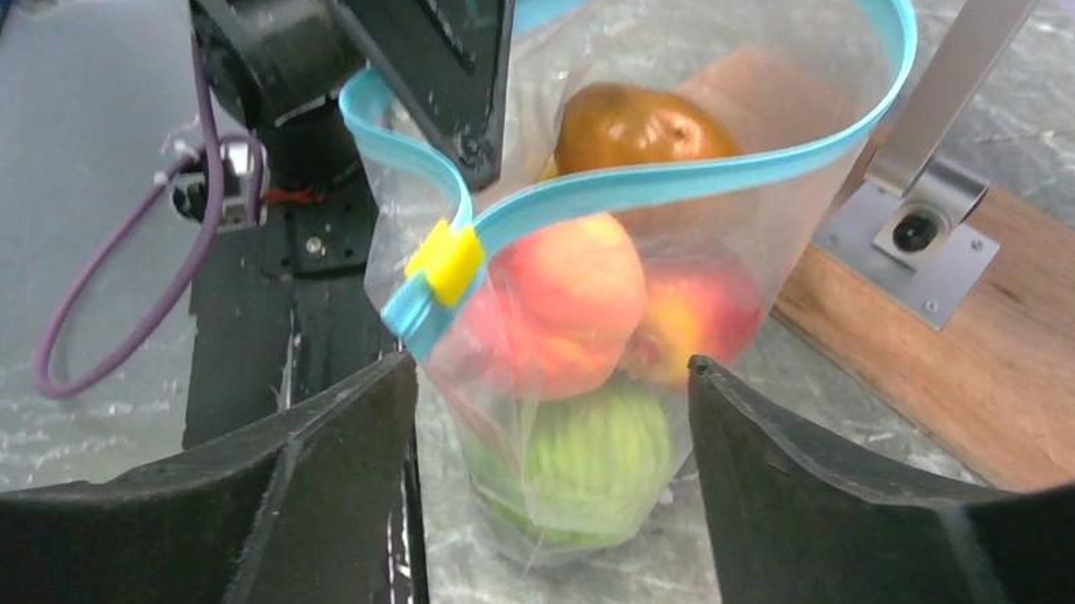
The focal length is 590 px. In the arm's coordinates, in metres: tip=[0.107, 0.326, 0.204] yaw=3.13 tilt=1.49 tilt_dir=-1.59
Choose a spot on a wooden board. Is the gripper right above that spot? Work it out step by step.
Wooden board: at (1012, 385)
Going straight down, the gripper lands at: (544, 542)
Offset right in the picture ≈ 0.284 m
Offset up in the picture ≈ 0.093 m
Picture right, in the arm's axes = (cos(yaw), sin(yaw)) = (cos(3.13), sin(3.13)) = (-1.000, 0.012)
Picture up, in the arm's axes = (-sin(yaw), cos(yaw)) = (-0.012, -1.000)
Move = offset right × picture right + offset up × picture up = 0.284 × (-1.000, 0.012) + 0.093 × (-0.012, -1.000) = (-0.285, -0.090) m
Target = tip + move = (0.107, 0.326) + (-0.285, -0.090) = (-0.178, 0.236) m
Length of the move = √((-0.285)² + (-0.090)²) = 0.299 m
Lined up (within 0.02 m)? 0.299 ≥ 0.02, so no
